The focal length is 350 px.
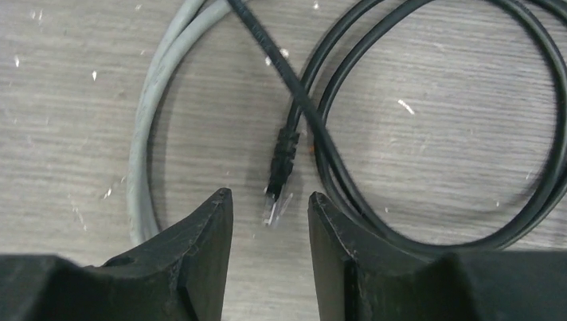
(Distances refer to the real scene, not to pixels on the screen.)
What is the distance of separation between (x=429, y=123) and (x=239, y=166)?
0.304 ft

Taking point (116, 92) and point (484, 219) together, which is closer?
point (116, 92)

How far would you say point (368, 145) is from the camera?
0.543ft

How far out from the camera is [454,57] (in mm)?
157

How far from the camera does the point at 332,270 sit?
84mm

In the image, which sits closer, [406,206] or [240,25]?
[240,25]

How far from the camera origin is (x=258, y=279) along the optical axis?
0.591 feet

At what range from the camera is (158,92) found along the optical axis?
0.478 ft

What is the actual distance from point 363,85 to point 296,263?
95mm

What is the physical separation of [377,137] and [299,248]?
6.8 cm

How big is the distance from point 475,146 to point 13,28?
219 millimetres

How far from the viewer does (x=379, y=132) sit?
0.164m

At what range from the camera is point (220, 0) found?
0.143 meters

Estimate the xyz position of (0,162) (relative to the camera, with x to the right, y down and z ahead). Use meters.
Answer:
(-0.136, 0.001, 0.161)

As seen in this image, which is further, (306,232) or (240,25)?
(306,232)

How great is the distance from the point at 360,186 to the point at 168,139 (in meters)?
0.095

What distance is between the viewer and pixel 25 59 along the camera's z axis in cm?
15.1

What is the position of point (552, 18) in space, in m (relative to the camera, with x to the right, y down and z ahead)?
(0.120, -0.063, 0.154)

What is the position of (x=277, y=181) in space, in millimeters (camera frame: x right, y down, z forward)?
(-3, 10, 165)

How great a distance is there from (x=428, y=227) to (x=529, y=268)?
0.498ft

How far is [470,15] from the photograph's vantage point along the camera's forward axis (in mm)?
153
